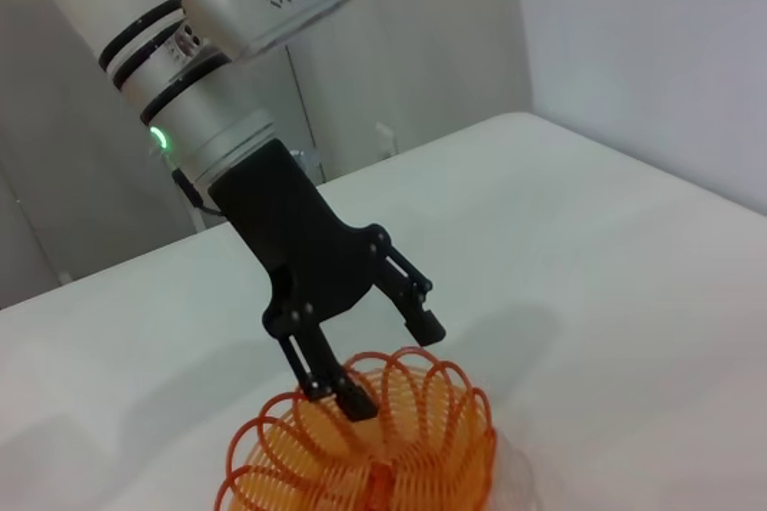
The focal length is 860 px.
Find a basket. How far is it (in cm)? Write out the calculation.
Pixel: (355, 501)
Edges: (226, 474), (492, 474)
Span in the image = 492 - 226 = 266 px
True span ≈ 13.7 cm
Depth = focal length × true span / span in the image = 860 × 13.7 / 266 = 44.3 cm
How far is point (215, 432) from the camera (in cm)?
56.2
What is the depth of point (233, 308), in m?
0.690
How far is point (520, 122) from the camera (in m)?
0.877
